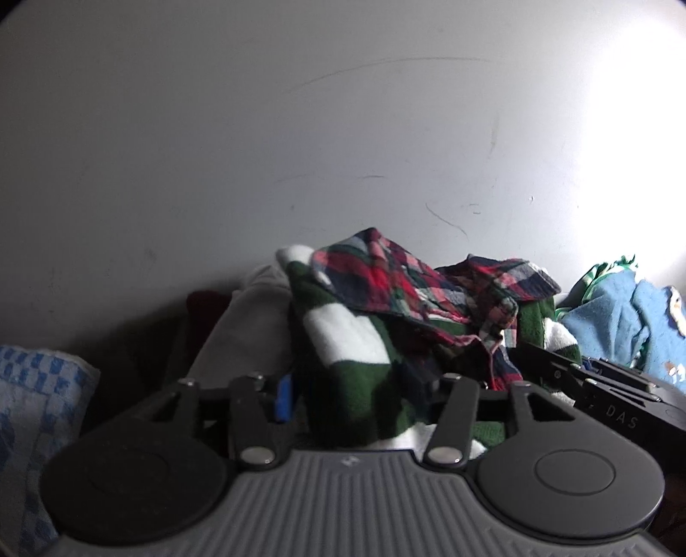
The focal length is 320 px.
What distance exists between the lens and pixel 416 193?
271mm

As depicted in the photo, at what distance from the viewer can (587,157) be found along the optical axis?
0.872 ft

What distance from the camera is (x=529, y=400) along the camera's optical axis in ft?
0.269

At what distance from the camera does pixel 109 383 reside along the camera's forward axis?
0.360 m

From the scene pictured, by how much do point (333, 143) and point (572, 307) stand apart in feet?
1.488

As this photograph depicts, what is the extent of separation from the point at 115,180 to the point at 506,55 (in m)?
0.339

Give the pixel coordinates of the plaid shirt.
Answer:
(412, 287)

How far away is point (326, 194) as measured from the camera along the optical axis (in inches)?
10.14

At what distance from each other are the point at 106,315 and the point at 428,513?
1.286 ft

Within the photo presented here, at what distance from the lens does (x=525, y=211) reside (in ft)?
1.004

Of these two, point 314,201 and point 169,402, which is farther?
point 314,201

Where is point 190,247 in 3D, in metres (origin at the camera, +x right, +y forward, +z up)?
(-0.148, 0.264, 0.035)

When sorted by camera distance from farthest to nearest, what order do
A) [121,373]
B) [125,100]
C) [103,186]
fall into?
[121,373] → [103,186] → [125,100]

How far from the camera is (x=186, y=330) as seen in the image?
11.71 inches

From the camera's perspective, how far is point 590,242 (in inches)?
14.30

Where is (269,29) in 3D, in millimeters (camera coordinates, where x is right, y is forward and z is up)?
(-56, 157, 172)

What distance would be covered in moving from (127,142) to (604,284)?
59.6 centimetres

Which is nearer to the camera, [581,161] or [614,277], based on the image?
[581,161]
